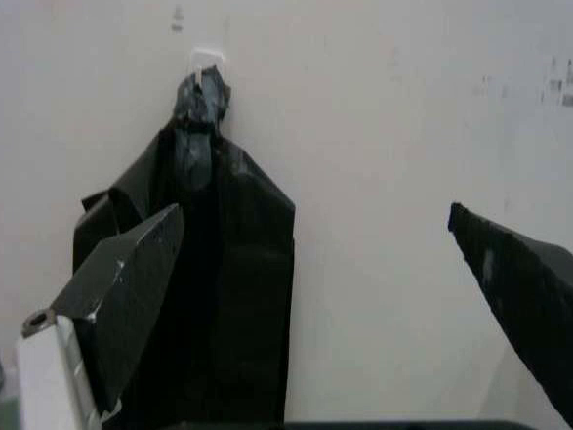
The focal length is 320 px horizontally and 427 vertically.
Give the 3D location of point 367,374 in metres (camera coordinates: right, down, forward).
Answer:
(0.119, 0.176, 0.470)

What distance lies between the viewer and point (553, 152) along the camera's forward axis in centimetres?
45.0

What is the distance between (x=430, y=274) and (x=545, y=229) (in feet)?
0.55

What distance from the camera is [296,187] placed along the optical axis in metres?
0.46

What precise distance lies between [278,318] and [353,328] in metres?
0.12

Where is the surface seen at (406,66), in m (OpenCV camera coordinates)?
(0.170, -0.157, 0.451)

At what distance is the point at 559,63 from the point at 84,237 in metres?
0.68

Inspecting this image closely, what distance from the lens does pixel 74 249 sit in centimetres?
42.0

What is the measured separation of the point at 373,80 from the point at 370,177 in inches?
4.06

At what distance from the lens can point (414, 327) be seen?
46.5cm

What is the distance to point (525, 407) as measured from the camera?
44.9 cm

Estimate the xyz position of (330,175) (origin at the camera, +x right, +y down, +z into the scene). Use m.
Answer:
(0.063, -0.042, 0.458)

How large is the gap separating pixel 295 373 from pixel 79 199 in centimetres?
37.4

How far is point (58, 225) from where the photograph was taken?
0.47 meters

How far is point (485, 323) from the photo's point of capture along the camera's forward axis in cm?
46.2

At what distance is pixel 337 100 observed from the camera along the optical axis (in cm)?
45.4

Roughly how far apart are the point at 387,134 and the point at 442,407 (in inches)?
12.19

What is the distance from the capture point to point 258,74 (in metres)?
0.46
